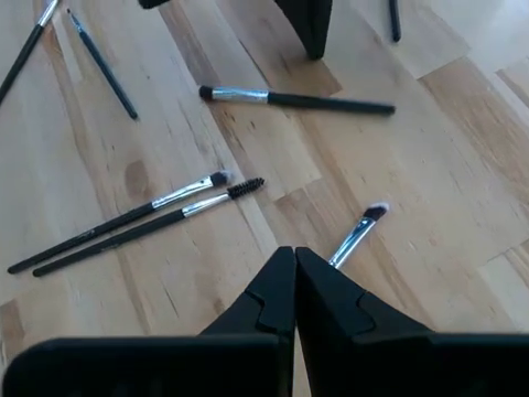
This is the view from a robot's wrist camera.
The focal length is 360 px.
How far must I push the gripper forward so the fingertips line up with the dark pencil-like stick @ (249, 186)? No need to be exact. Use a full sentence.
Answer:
To be level with the dark pencil-like stick @ (249, 186), the gripper must still advance 12 centimetres.
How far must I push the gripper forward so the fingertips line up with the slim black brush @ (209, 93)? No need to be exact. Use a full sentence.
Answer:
To be level with the slim black brush @ (209, 93), the gripper must still advance 17 centimetres.
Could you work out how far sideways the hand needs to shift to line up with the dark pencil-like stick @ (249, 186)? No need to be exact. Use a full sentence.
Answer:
Compared with the fingertips, the dark pencil-like stick @ (249, 186) sits off to the side by 2 centimetres left.
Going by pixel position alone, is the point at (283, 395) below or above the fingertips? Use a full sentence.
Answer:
The point at (283, 395) appears below the fingertips in the photo.
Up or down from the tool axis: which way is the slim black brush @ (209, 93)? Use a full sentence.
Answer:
For pointing at the slim black brush @ (209, 93), the required vertical shift in the end effector's frame is up.
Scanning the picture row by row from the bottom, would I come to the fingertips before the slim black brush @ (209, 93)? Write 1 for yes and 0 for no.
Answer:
1.
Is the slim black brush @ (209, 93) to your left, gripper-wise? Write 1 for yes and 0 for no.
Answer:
1
